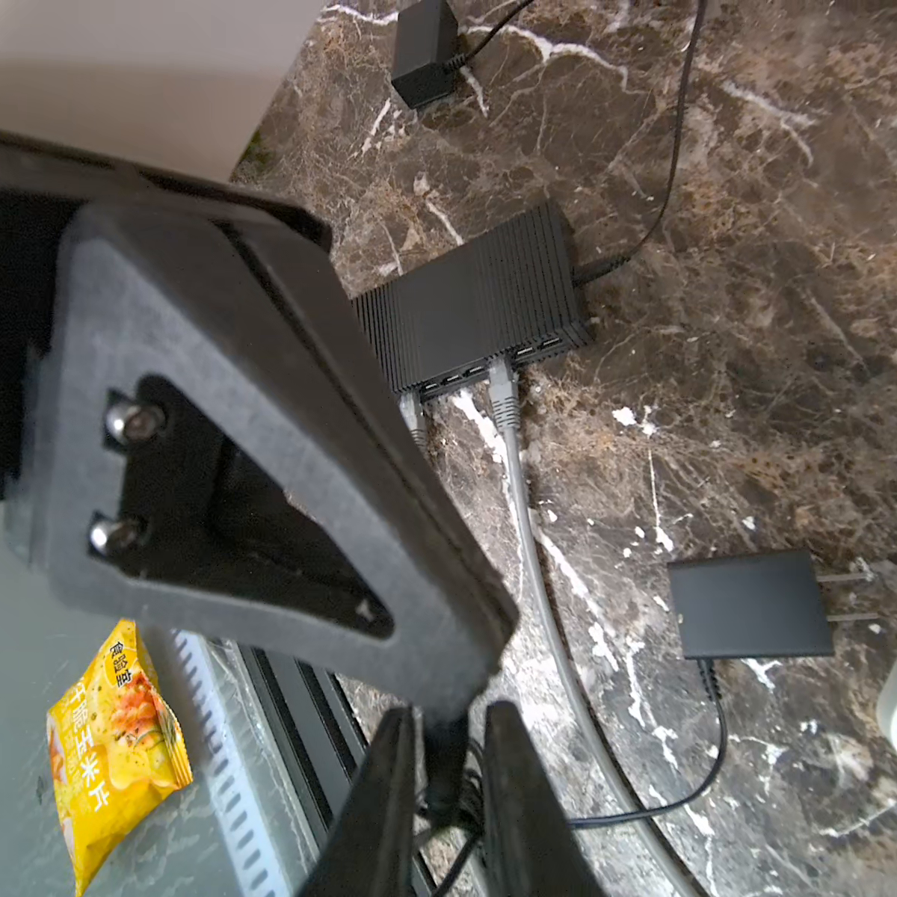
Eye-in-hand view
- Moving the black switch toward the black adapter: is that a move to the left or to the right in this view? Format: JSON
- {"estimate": "right"}
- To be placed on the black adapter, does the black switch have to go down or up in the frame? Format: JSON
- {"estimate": "down"}
